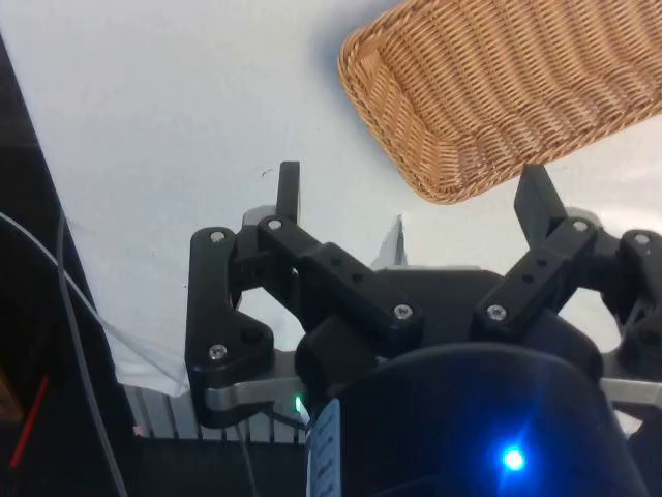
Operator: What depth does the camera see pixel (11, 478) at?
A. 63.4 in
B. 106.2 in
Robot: A
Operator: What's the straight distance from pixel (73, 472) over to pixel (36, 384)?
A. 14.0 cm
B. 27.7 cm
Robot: B
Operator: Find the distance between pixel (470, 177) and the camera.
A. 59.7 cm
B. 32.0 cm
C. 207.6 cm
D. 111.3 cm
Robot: A
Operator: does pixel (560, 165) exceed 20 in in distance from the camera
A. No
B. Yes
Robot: B
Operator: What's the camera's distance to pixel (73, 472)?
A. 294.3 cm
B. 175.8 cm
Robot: B
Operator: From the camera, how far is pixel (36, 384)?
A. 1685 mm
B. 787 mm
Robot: A
